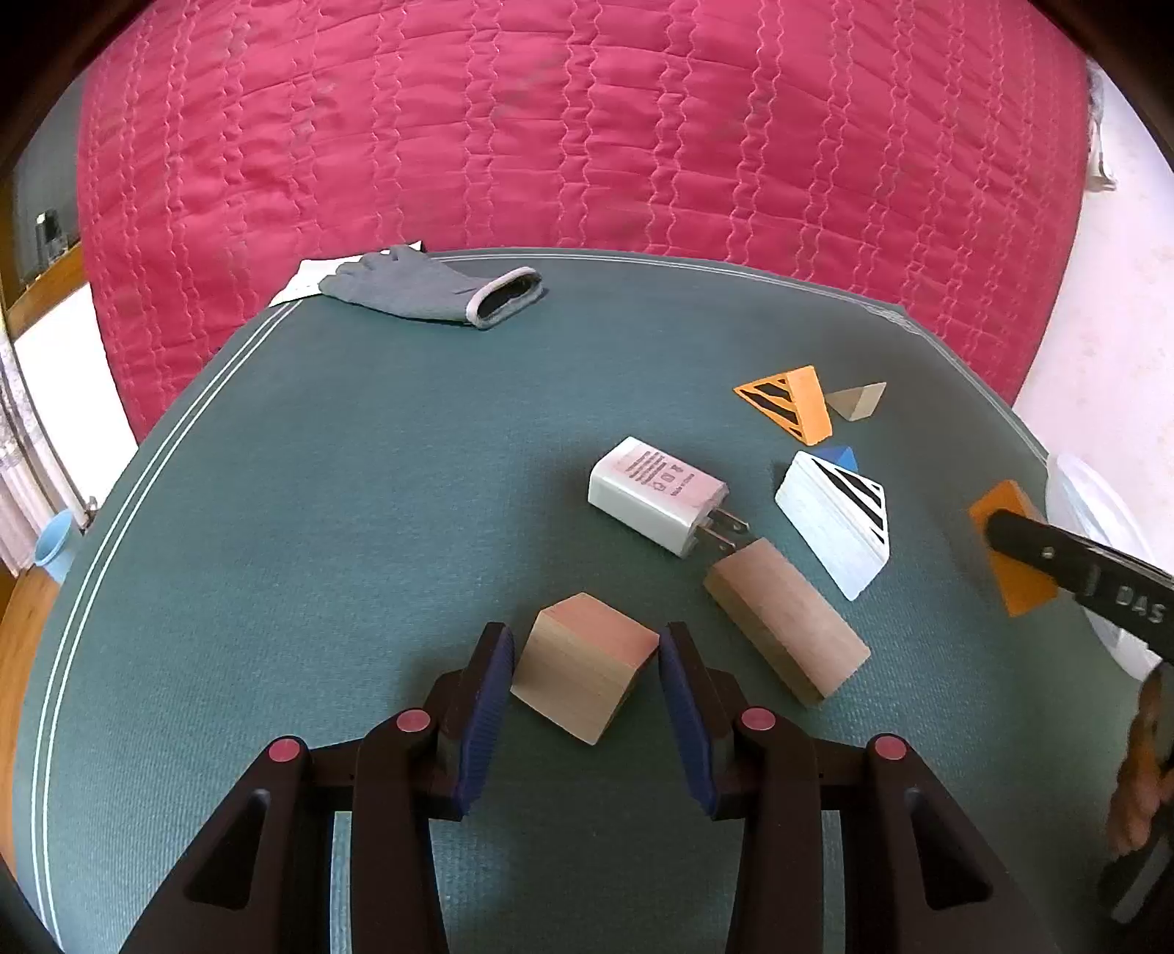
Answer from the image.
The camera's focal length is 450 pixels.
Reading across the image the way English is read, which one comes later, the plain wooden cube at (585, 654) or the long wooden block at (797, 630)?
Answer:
The long wooden block
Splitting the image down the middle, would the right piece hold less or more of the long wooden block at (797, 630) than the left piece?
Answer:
More
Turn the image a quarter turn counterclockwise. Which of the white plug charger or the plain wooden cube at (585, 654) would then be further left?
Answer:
The white plug charger
